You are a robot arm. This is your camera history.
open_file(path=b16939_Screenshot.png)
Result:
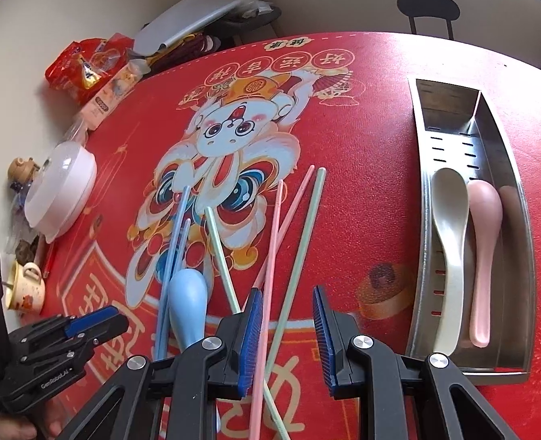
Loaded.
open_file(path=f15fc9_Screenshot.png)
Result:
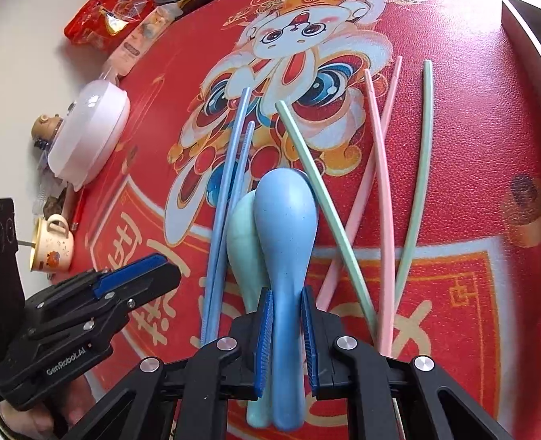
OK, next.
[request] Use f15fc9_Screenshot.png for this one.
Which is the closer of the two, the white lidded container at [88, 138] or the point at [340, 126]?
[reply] The point at [340, 126], by the look of it.
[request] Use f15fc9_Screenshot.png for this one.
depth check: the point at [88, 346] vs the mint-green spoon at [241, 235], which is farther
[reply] The mint-green spoon at [241, 235], it's more distant.
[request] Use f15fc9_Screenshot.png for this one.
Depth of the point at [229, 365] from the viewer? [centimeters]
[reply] About 7.0 cm from the camera.
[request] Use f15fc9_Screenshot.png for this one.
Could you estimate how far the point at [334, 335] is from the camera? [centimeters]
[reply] The camera is 8.2 cm from the point at [334, 335].
